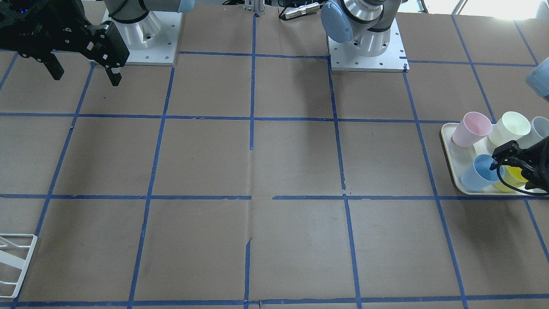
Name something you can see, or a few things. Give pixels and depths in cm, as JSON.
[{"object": "silver cylindrical connector", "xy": [300, 10], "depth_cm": 117.9}, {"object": "pink plastic cup", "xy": [473, 125], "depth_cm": 93.7}, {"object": "white wire cup rack", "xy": [6, 258], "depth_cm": 69.1}]
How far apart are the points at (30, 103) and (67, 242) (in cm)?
44.1
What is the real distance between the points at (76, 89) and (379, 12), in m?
0.876
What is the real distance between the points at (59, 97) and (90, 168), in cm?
27.6
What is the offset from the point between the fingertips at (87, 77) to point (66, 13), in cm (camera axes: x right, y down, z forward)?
3.9, -5.4, -11.7
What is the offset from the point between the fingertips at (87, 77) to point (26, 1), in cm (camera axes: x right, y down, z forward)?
1.3, -5.6, -14.8
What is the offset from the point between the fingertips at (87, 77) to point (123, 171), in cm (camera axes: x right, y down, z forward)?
-9.6, 17.2, 33.5
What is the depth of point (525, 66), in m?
1.121
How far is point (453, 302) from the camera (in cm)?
74.9
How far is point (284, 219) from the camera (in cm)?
82.7
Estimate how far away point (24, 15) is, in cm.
36.0
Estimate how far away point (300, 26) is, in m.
1.152
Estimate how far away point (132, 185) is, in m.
0.854
